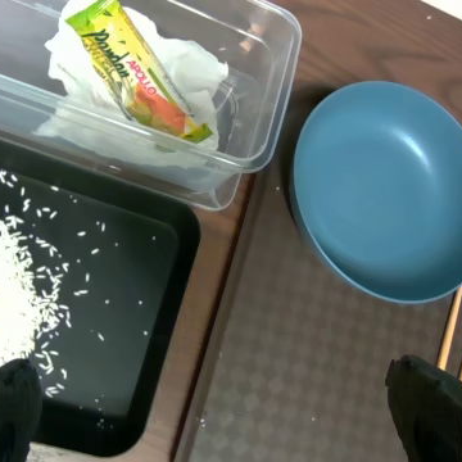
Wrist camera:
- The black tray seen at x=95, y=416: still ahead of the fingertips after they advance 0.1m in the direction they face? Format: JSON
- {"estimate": true}
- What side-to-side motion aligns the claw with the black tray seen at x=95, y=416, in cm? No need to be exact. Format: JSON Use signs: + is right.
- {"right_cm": -9}
